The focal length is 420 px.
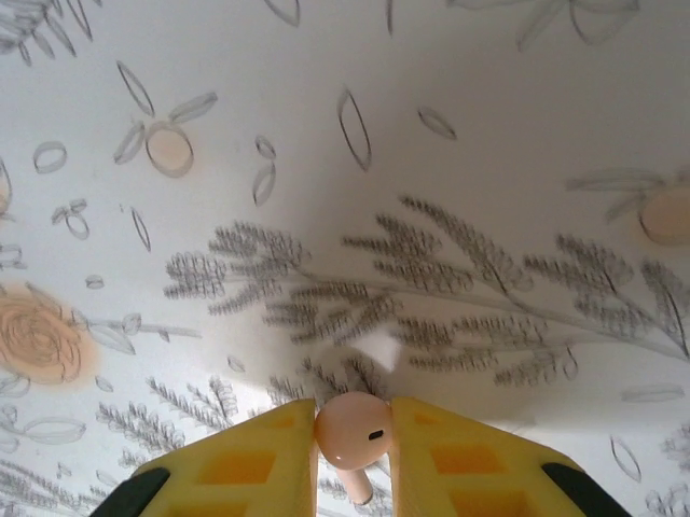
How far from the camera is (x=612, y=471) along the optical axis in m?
0.094

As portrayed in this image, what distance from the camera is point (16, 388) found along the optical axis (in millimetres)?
111

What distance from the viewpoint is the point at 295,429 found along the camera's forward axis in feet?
0.249

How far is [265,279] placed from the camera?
0.283 feet

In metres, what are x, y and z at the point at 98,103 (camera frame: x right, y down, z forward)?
(-0.046, -0.028, 0.076)

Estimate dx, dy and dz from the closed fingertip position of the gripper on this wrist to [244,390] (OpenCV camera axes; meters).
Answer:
(-0.026, -0.004, 0.006)

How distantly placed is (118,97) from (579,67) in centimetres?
7.8

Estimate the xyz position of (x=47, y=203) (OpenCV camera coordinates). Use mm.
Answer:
(-62, -11, 86)

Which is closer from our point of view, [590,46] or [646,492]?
[590,46]

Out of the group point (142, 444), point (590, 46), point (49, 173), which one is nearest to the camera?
point (590, 46)

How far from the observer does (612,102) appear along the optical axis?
6.5cm

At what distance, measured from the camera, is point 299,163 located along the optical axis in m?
0.076

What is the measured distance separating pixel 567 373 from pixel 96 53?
4.23 inches

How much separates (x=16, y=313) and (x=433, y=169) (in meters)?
0.103

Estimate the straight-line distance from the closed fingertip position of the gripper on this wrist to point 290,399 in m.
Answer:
0.016

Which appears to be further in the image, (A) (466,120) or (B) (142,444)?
(B) (142,444)

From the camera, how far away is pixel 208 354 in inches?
3.81

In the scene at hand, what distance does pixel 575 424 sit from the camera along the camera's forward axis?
0.296ft

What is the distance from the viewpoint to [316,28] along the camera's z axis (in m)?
0.066

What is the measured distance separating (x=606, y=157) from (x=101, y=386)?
12.1 centimetres

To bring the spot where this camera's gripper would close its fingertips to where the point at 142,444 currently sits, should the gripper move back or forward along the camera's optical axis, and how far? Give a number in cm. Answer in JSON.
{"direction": "forward", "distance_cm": 2.0}

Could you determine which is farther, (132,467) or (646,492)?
(132,467)

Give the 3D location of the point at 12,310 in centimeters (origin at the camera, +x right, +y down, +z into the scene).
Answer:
(-8.1, 1.3, 10.0)

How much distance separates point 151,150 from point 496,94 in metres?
0.062

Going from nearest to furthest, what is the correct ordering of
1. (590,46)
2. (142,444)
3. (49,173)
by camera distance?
(590,46) → (49,173) → (142,444)

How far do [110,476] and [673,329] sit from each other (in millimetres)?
146

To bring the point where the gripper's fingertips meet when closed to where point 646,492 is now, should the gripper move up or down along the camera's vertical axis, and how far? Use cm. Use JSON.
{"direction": "down", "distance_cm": 1.8}
